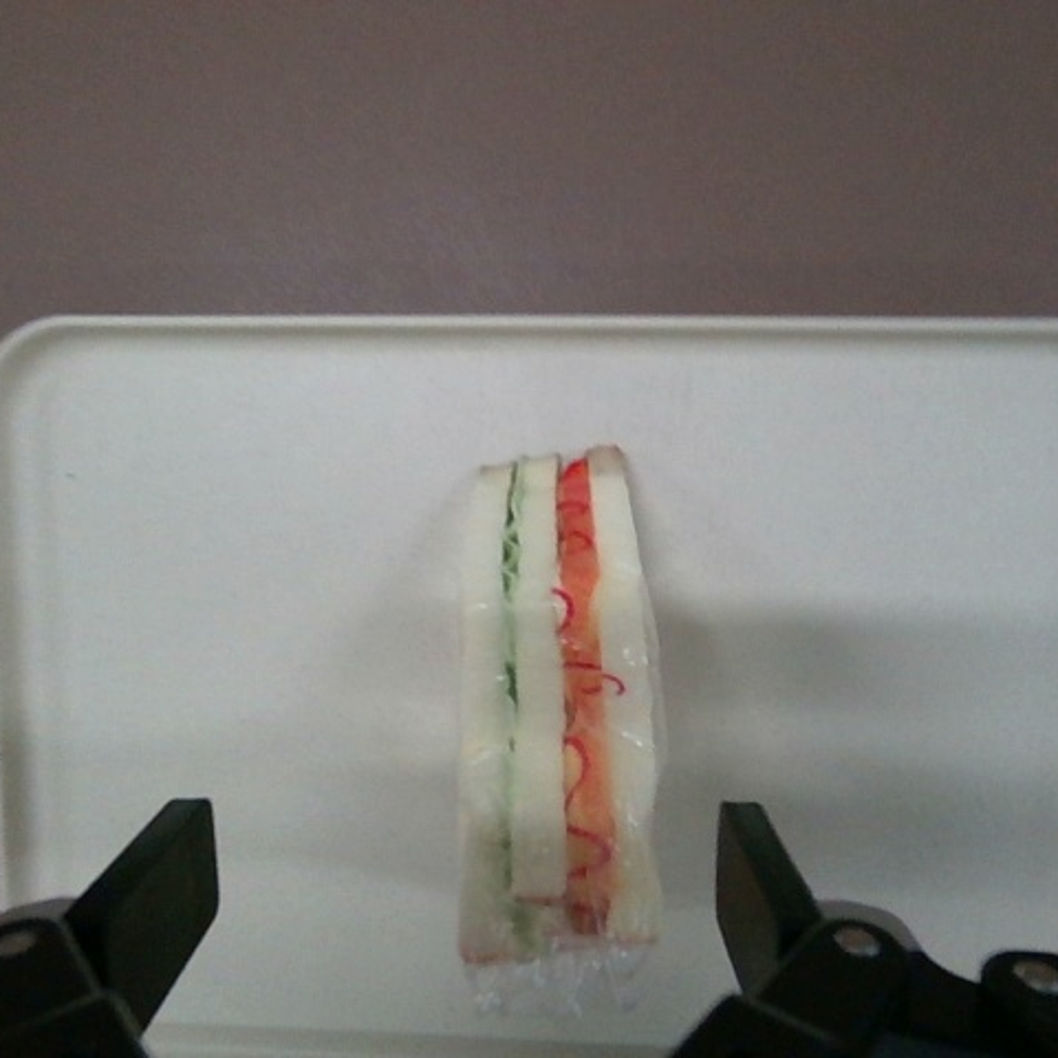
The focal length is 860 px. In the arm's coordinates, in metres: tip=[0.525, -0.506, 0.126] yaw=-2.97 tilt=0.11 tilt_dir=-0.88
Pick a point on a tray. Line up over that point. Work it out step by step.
Tray: pixel (907, 516)
Spot straight below the gripper: (496, 743)
Offset right in the picture ≈ 0.125 m
Offset up in the picture ≈ 0.051 m
Picture right, in the arm's axes = (cos(yaw), sin(yaw)) = (cos(-2.97), sin(-2.97)) = (-0.985, -0.171)
Picture up, in the arm's axes = (-sin(yaw), cos(yaw)) = (0.171, -0.985)
Move = offset right × picture right + offset up × picture up = 0.125 × (-0.985, -0.171) + 0.051 × (0.171, -0.985) = (-0.114, -0.072) m
Goal = tip + move = (0.525, -0.506) + (-0.114, -0.072) = (0.411, -0.578) m
Length of the move = √((-0.114)² + (-0.072)²) = 0.135 m
Lined up to begin with (within 0.02 m)? 0.135 ≥ 0.02, so no
